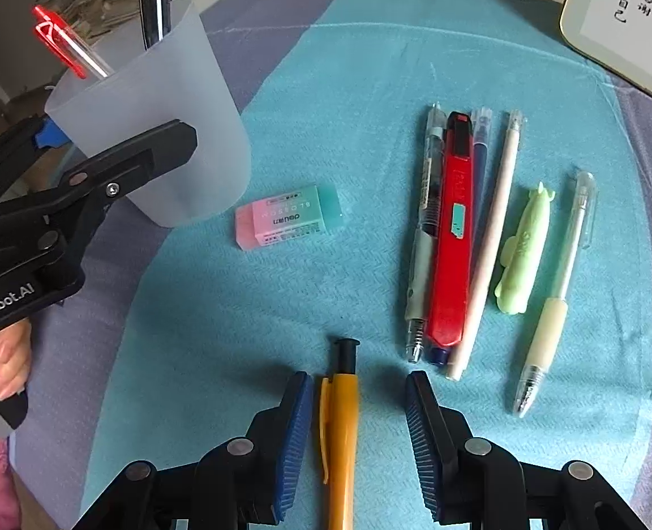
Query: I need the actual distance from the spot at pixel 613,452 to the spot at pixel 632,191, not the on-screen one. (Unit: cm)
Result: approx. 14.2 cm
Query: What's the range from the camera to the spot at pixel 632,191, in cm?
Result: approx. 13.8 cm
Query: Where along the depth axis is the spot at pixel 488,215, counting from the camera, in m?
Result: approx. 0.146 m
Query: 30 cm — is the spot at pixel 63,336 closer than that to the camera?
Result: yes
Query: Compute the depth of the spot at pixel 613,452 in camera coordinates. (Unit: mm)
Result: approx. 89 mm
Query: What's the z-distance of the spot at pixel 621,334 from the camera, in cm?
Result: approx. 11.0 cm
